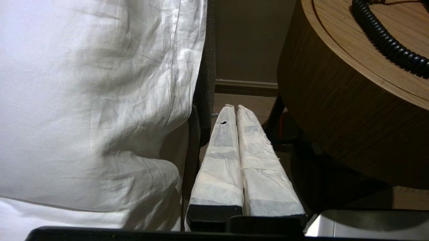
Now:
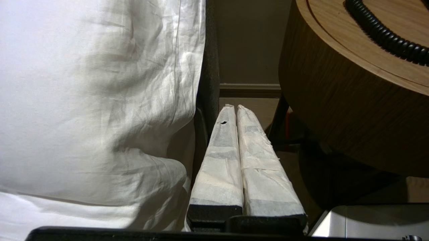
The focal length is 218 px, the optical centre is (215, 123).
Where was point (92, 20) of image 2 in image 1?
[84, 11]
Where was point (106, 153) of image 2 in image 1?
[95, 158]
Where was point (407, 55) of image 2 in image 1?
[411, 67]
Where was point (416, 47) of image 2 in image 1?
[421, 60]
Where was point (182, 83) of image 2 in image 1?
[179, 82]
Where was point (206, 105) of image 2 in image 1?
[201, 102]
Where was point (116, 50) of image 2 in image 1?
[110, 44]
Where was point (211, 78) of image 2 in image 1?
[207, 74]
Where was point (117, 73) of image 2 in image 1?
[110, 70]
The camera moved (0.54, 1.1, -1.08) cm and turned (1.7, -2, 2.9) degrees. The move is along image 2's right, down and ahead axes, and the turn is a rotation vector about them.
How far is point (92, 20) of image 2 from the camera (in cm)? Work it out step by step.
Match in image 1: (84, 11)
Lens distortion: small
Without the rotation = (84, 11) rotated by (-1.7, 2, -2.9) degrees = (91, 28)
Disparity in y = 28 - 20 = 8 px, too small to triangulate
Depth by eye ~ 19.8 cm
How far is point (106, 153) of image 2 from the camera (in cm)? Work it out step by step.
Match in image 1: (95, 158)
Lens distortion: small
Without the rotation = (95, 158) rotated by (-1.7, 2, -2.9) degrees = (106, 170)
Disparity in y = 170 - 153 = 17 px
Pixels from centre = 170 - 123 = 47 px
Depth = (focal length * move down - pixels from centre * move ahead) / disparity = (218 * 1.1 - 47 * (-1.08)) / 17 = (239.8 - (-50.76)) / 17 = 290.56 / 17 = 17.1 cm
